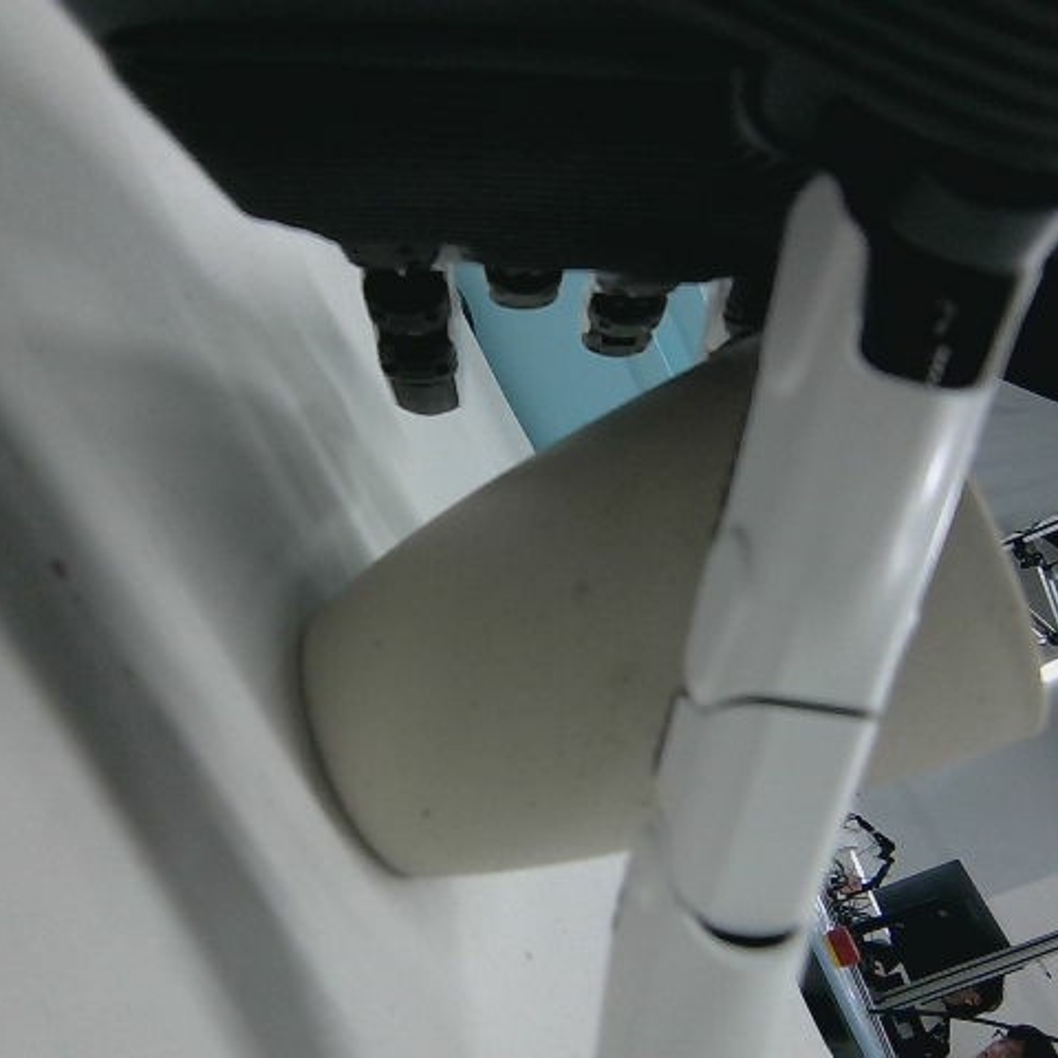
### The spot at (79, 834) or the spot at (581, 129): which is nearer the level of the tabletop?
spot at (79, 834)

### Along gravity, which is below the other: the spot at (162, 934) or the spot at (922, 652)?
spot at (162, 934)

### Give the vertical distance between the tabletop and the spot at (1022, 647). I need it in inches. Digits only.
4.3

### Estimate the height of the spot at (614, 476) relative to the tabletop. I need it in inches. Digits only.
2.5

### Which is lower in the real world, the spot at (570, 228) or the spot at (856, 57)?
spot at (570, 228)

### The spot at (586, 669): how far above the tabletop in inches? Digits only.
1.9

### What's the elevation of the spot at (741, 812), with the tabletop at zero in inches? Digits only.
2.6

